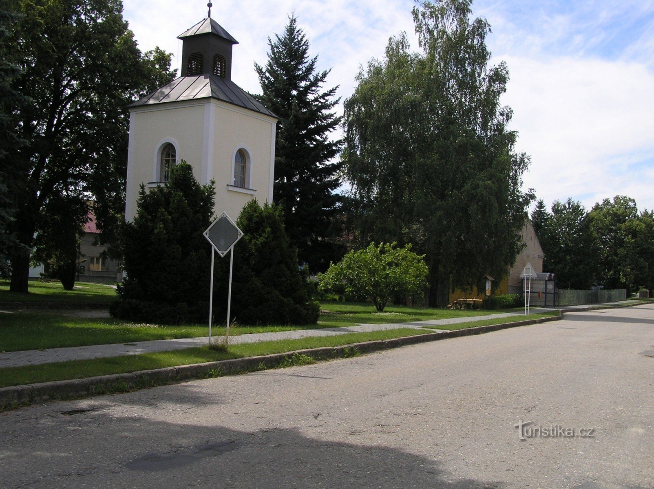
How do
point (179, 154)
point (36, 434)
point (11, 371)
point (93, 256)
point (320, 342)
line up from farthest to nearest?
point (93, 256)
point (179, 154)
point (320, 342)
point (11, 371)
point (36, 434)

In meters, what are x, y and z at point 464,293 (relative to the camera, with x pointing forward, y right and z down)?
(45.34, 10.17, 3.64)

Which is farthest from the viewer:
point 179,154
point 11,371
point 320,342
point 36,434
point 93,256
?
point 93,256

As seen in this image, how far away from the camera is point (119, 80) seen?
27.8 metres

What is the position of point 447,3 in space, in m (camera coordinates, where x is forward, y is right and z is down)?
(38.03, 7.47, -15.03)

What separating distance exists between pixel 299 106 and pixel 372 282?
52.3 ft

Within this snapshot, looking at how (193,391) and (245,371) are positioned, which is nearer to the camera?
(193,391)

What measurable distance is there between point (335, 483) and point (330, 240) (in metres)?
33.6

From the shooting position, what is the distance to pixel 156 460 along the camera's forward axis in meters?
5.09

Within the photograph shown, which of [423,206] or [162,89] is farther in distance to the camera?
[423,206]

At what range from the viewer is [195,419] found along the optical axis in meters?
6.59

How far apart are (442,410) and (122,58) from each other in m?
24.8

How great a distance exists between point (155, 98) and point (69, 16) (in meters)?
7.27

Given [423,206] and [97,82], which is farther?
[423,206]

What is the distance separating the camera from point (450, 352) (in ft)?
45.8

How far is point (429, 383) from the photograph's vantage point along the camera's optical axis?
9320mm

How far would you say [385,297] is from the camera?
84.9 ft

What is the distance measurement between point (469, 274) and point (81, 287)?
87.2 feet

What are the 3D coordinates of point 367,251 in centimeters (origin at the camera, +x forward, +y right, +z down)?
(2639, 175, 29)

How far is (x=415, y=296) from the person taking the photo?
35969 millimetres

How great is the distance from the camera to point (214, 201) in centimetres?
1862

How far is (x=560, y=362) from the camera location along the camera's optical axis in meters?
12.2

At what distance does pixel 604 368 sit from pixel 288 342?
622 cm
